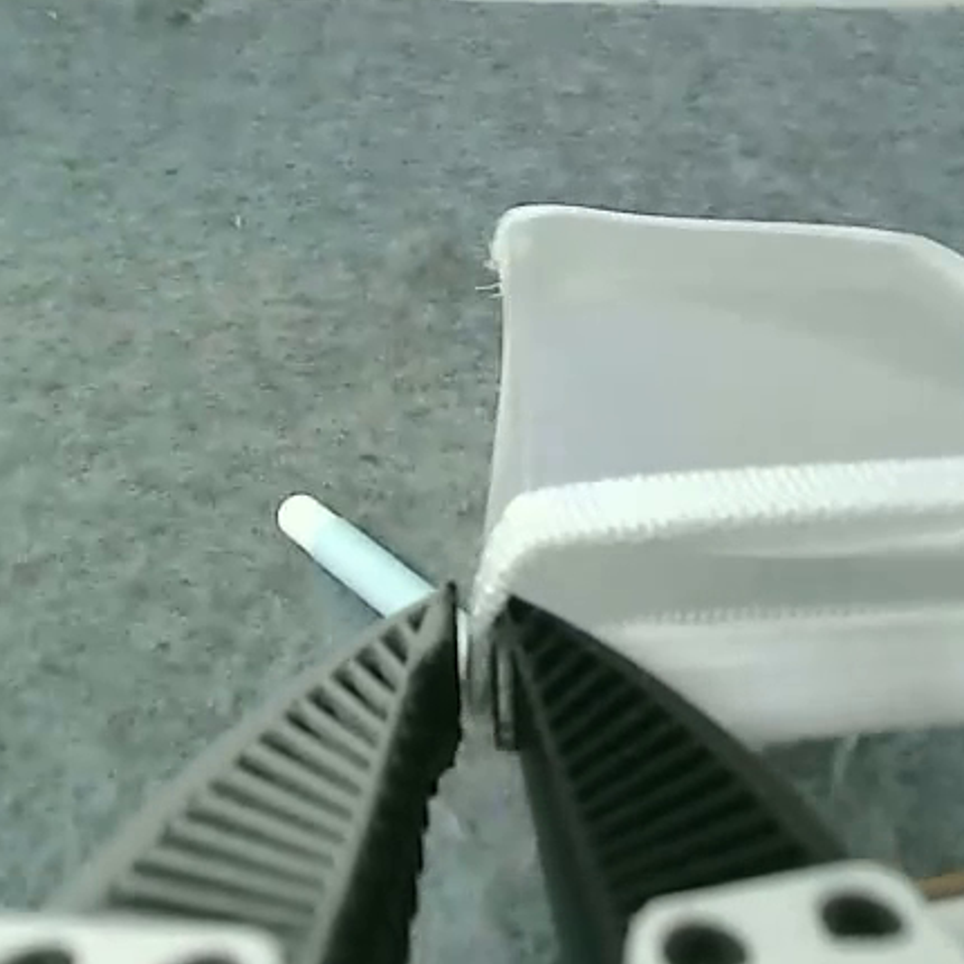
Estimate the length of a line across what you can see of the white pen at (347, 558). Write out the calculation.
True span: about 1.3 cm
Edge pixels: (334, 577), (366, 534)
Apparent span = sqrt((366 - 334)^2 + (577 - 534)^2) = 54 px
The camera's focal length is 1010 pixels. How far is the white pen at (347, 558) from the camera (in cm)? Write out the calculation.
Distance from the camera = focal length * true span / apparent span = 1010 * 1.3 / 54 = 24.3 cm
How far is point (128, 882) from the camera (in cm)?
7.8
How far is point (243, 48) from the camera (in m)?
0.420
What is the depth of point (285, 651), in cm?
24.3
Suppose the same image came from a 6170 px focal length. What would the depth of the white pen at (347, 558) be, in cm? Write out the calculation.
Distance from the camera = focal length * true span / apparent span = 6170 * 1.3 / 54 = 148.5 cm
